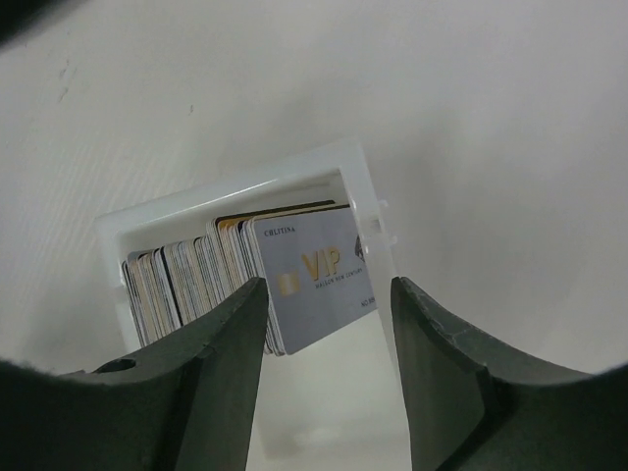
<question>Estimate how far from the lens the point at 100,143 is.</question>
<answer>0.272 m.</answer>
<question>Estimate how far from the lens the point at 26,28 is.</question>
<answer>0.280 m.</answer>
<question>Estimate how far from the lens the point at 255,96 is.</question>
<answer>0.248 m.</answer>
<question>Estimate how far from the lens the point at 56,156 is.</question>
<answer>0.279 m.</answer>
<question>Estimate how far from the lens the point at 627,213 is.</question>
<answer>0.206 m.</answer>
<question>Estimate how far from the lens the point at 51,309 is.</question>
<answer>0.285 m.</answer>
